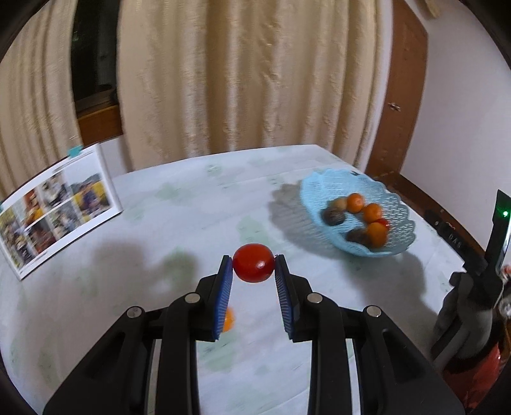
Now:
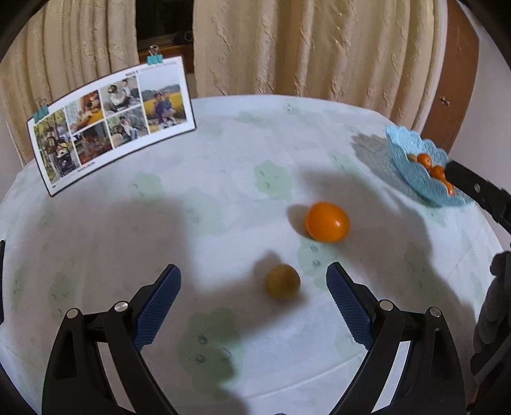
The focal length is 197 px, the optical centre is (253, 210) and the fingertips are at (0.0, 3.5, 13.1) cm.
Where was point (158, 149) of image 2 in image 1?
[92, 237]
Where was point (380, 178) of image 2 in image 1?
[294, 242]
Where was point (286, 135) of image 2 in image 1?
[201, 208]
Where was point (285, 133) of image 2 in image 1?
[201, 205]
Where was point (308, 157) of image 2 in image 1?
[218, 233]
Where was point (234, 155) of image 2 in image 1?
[149, 244]
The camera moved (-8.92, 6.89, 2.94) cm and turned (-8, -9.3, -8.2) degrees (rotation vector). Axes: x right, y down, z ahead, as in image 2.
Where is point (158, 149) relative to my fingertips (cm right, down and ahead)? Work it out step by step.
In image 1: (92, 237)
Lens distortion: too large to triangulate
Depth by eye ≈ 27.1 cm
Right of the camera ≈ -14.8 cm
Down from the camera ≈ -9.7 cm
From the fingertips = (right, down, depth) - fingertips = (-14.8, -9.7, 27.1) - (0.0, 3.5, 13.1) = (-14.8, -13.2, 14.0) cm
Would closing now pinch that exact spot? no
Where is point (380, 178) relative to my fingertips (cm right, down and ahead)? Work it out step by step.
In image 1: (294, 242)
Lens distortion: too large to triangulate
Depth by eye ≈ 25.0 cm
Right of the camera ≈ 19.3 cm
Down from the camera ≈ -5.0 cm
From the fingertips = (right, down, depth) - fingertips = (19.3, -5.0, 25.0) - (0.0, 3.5, 13.1) = (19.3, -8.5, 11.9) cm
Would closing now pinch that exact spot? no
